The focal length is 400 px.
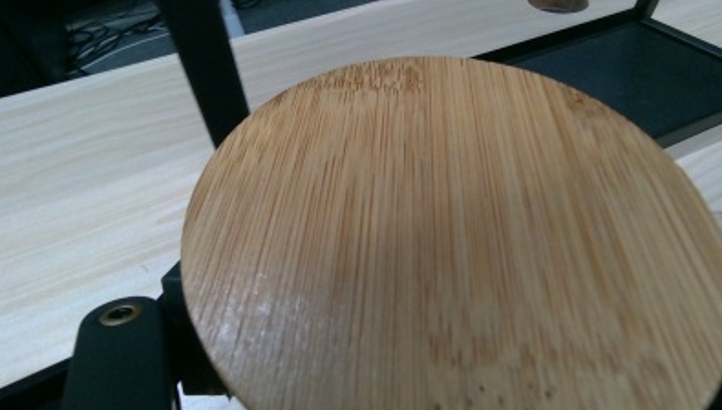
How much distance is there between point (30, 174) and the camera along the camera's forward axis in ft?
0.773

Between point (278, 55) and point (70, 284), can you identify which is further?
point (278, 55)

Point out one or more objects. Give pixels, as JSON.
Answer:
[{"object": "bamboo lid", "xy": [456, 246]}]

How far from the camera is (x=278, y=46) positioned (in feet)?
1.045

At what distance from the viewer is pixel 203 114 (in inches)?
3.33

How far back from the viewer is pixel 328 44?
0.315m

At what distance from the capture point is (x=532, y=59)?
0.248m

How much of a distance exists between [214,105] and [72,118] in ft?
0.829

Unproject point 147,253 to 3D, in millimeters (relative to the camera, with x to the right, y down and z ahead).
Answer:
(-103, 23, 192)

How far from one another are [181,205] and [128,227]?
0.027 m

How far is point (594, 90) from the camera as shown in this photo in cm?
22.4

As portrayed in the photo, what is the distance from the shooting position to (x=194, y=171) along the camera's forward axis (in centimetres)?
22.8

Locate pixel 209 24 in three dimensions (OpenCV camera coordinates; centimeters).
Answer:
(-2.8, -3.3, 7.3)

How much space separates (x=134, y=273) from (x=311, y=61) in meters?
0.193

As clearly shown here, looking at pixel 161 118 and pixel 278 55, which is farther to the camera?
pixel 278 55

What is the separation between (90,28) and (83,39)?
0.093m

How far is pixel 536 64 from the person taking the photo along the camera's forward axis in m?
0.243

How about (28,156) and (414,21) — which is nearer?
(28,156)
